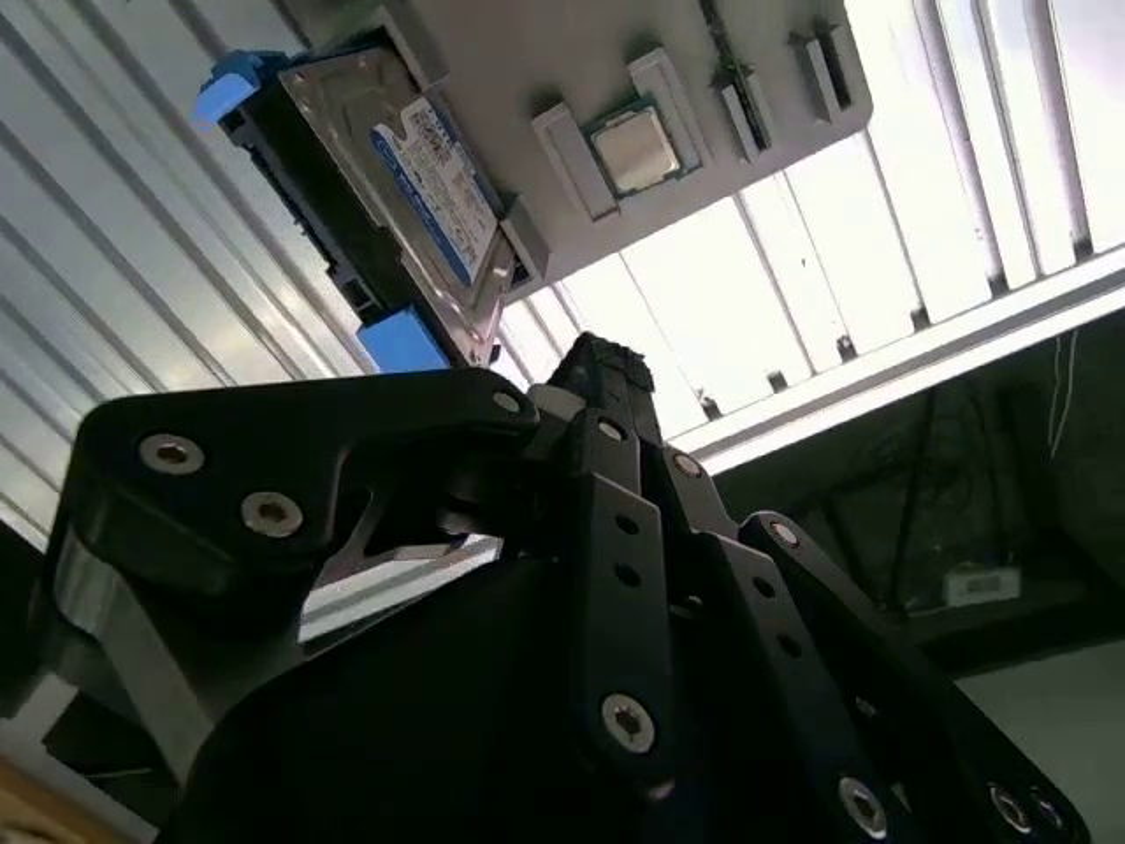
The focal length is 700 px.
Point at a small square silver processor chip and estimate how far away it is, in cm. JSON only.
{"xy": [635, 148], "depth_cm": 31.3}
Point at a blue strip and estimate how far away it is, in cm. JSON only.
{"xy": [384, 150], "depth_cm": 21.9}
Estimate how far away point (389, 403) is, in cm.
9.8
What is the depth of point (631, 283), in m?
0.367
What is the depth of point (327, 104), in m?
0.194
